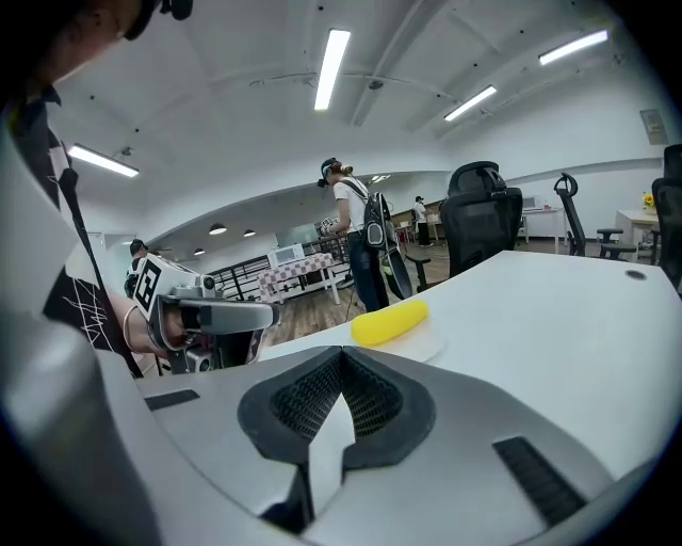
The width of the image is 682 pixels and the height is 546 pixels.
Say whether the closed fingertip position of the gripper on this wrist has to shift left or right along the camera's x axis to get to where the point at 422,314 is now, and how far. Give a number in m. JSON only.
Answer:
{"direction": "right", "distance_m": 0.162}

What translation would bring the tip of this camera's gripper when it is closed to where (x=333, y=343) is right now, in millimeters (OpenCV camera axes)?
(-14, 100, 204)

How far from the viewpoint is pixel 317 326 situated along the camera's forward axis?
1.886m

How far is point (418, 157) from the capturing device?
346.1cm

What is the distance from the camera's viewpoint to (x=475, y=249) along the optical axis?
2.095 feet

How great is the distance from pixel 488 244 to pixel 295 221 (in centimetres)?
462.0

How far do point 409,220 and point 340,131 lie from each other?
10.465 ft

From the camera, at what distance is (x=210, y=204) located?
8.551 ft

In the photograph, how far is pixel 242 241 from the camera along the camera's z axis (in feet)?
14.131

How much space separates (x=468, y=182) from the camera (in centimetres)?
57.3

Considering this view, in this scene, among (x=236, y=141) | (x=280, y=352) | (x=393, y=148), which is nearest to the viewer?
(x=280, y=352)

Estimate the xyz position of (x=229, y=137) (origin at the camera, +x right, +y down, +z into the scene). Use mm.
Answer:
(-2373, -2748, 2380)

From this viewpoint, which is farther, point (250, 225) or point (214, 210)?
point (250, 225)

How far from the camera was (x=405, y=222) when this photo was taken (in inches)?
189.14

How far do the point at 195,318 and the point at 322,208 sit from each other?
489.2 centimetres

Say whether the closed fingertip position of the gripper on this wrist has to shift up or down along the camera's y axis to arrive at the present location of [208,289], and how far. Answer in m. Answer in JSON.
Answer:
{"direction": "up", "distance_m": 0.025}

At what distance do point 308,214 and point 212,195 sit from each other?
8.446 ft

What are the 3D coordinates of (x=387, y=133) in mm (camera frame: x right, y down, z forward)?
(1065, -3268, 3169)

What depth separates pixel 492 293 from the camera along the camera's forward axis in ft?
0.974

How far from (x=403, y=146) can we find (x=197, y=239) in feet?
20.761

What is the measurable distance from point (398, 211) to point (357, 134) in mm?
2571

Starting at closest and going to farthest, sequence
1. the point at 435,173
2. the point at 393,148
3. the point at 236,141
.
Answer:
the point at 236,141
the point at 393,148
the point at 435,173

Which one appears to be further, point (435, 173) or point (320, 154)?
point (435, 173)

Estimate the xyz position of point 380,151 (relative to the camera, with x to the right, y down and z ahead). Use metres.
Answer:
(0.878, -2.727, 3.242)

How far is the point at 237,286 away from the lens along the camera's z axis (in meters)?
3.052

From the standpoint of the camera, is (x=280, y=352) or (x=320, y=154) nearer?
(x=280, y=352)

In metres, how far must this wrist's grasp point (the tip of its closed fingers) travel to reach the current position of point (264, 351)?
0.311
